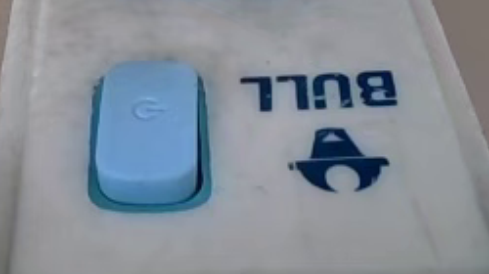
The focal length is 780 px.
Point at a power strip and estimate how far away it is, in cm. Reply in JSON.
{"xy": [231, 220], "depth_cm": 7.8}
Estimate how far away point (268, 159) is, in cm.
8.3
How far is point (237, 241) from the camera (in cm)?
7.6
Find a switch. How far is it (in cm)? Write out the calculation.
Pixel: (145, 151)
Endpoints: (96, 133), (198, 133)
Span in the image = 198 − 96 = 102 px
Physical span ≈ 1.1 cm
Depth = focal length × physical span / span in the image = 780 × 1.1 / 102 = 8.4 cm
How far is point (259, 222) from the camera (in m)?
0.078
